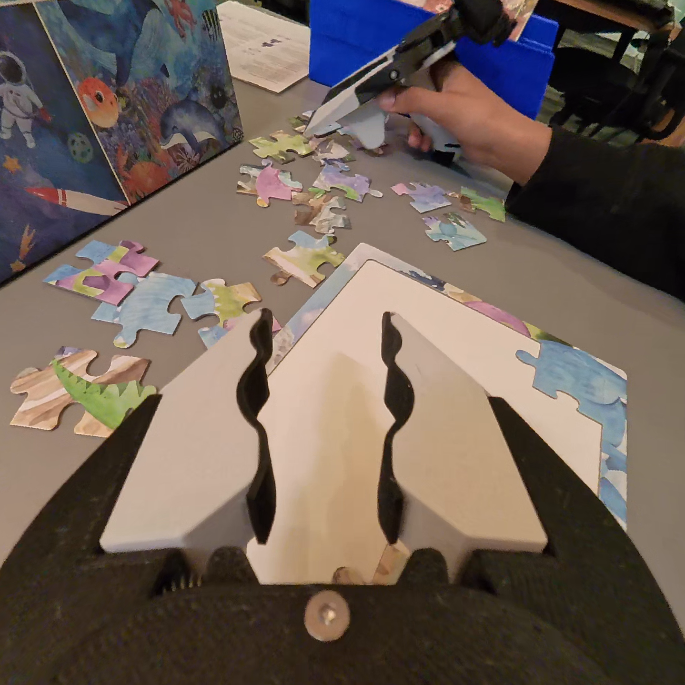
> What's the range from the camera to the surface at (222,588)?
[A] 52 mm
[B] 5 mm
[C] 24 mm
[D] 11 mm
A
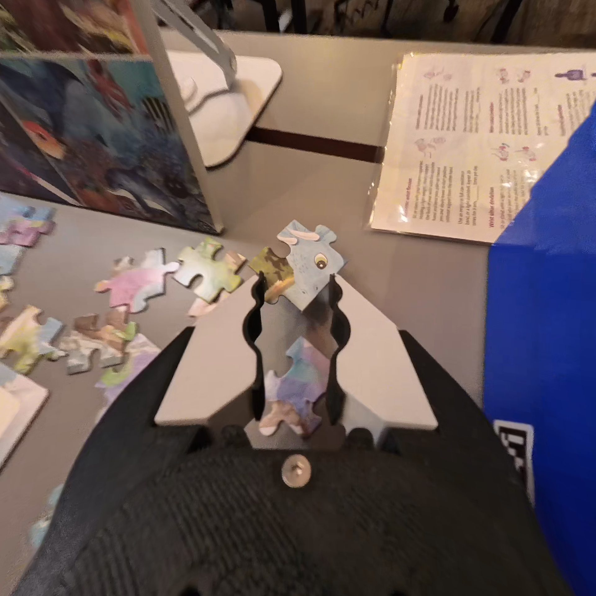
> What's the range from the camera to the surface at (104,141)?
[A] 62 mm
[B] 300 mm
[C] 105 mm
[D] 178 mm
D
